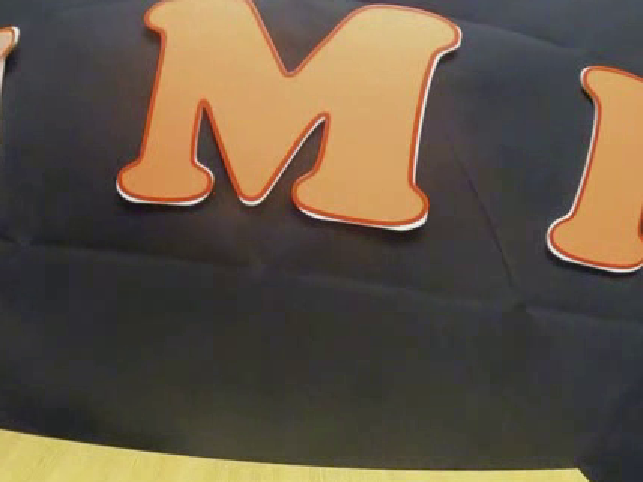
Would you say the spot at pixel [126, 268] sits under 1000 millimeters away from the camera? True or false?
true
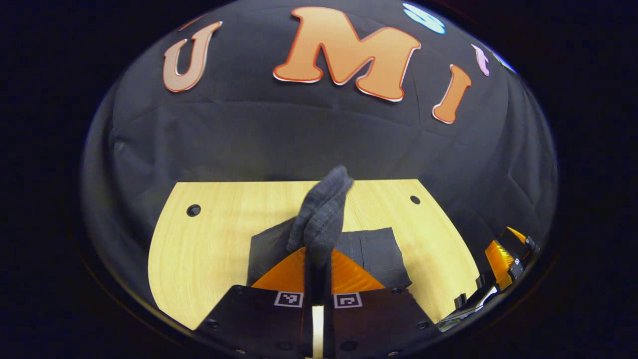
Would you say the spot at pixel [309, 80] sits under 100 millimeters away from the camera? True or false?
false
